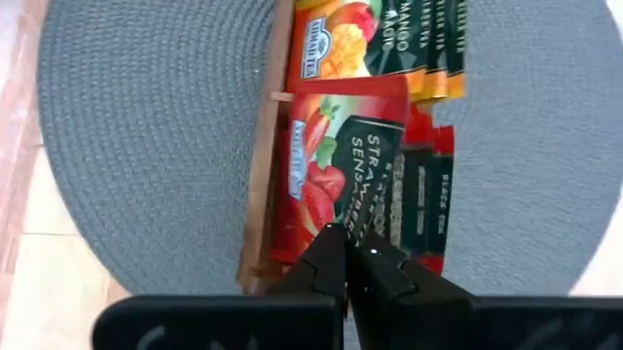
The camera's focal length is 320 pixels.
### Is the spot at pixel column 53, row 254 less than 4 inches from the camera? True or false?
False

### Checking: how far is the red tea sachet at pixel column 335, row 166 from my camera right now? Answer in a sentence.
The red tea sachet at pixel column 335, row 166 sits 4.4 inches from the camera.

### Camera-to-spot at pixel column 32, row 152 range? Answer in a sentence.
The range from the camera to the spot at pixel column 32, row 152 is 6.3 inches.

